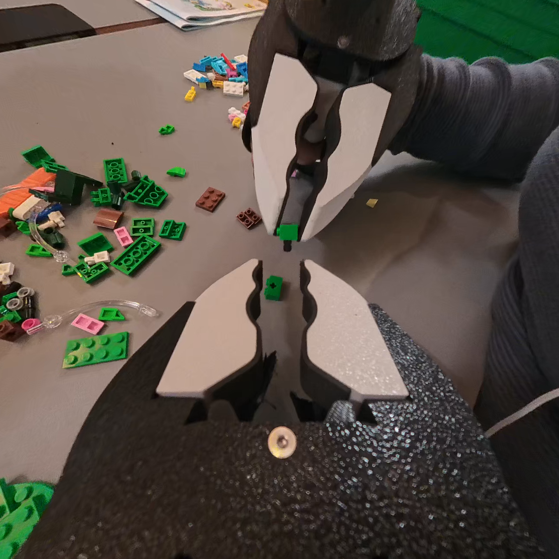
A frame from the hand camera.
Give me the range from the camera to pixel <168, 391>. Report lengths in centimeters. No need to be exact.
6

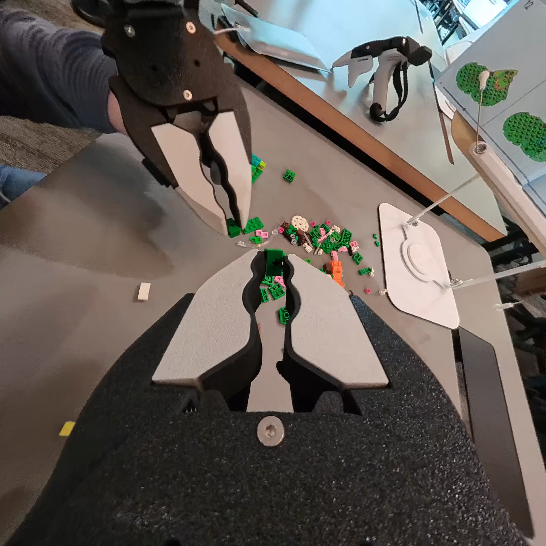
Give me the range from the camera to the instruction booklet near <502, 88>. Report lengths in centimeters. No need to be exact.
28

